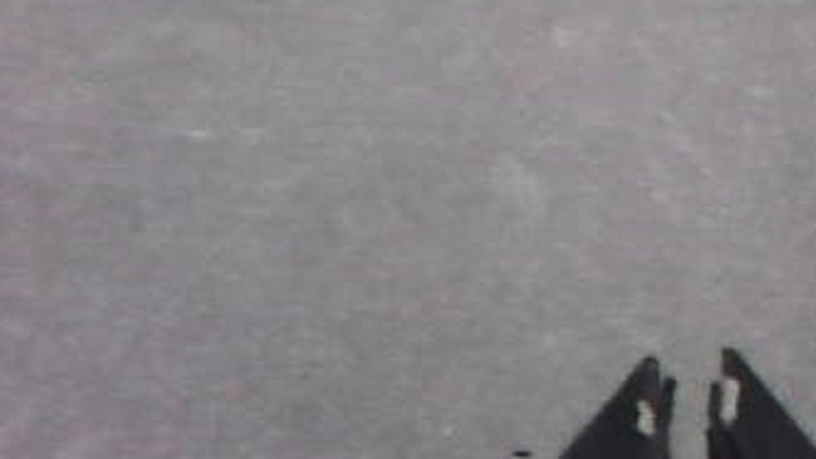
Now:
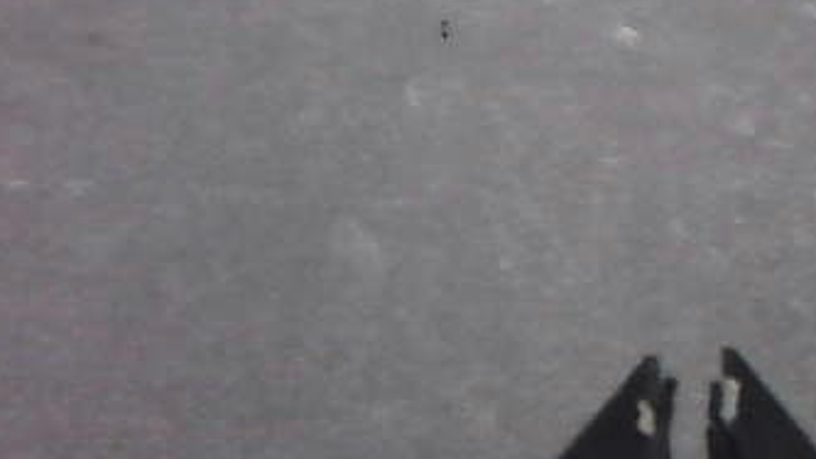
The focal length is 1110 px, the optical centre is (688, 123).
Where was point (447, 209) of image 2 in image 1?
[601, 145]
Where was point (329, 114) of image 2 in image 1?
[482, 57]
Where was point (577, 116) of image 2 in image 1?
[724, 49]
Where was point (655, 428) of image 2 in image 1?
on the gripper
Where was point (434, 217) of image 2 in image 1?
[589, 152]
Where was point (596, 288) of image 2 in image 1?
[753, 218]
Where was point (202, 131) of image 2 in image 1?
[364, 78]
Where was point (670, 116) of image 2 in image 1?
out of view
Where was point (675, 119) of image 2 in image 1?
out of view
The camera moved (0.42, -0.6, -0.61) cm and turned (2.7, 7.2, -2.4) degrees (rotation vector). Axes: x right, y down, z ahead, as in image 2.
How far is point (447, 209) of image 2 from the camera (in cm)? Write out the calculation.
In image 1: (601, 145)
Lens distortion: small
Without the rotation = (601, 145) rotated by (-2.7, -7.2, 2.4) degrees = (456, 192)
Parallax in y = 192 - 209 = -17 px
Pixels from centre = 192 - 123 = 69 px
Depth = (focal length * move down - pixels from centre * move ahead) / parallax = (1110 * (-0.6) - 69 * (-0.61)) / (-17) = (-666 - (-42.09)) / (-17) = -623.91 / (-17) = 36.7 cm
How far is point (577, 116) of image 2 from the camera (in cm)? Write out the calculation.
In image 1: (724, 49)
Lens distortion: small
Without the rotation = (724, 49) rotated by (-2.7, -7.2, 2.4) degrees = (586, 100)
Parallax in y = 100 - 116 = -16 px
Pixels from centre = 100 - 123 = -23 px
Depth = (focal length * move down - pixels from centre * move ahead) / parallax = (1110 * (-0.6) - (-23) * (-0.61)) / (-16) = (-666 - 14.03) / (-16) = -680.03 / (-16) = 42.5 cm
